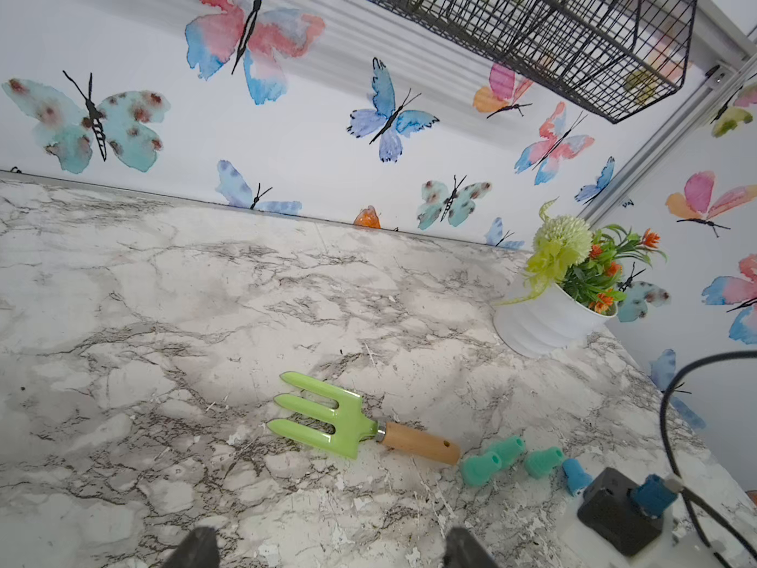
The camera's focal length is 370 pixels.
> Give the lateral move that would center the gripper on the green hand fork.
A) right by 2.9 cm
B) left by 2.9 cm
A)
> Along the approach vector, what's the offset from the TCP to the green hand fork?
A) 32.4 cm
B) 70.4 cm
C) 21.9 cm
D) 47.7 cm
C)
